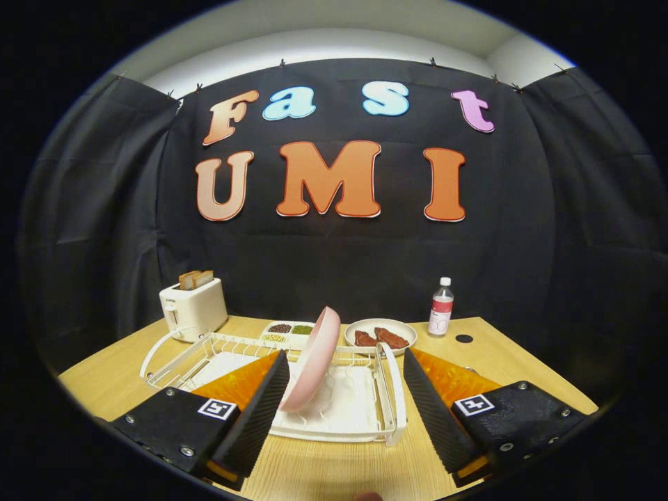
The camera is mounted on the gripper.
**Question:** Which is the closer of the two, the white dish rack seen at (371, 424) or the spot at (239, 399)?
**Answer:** The spot at (239, 399).

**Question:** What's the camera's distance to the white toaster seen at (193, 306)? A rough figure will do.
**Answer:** About 0.49 meters.

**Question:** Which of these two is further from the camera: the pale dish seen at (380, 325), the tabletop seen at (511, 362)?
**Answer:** The pale dish.

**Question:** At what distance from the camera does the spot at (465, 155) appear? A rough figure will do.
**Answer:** About 0.68 meters.

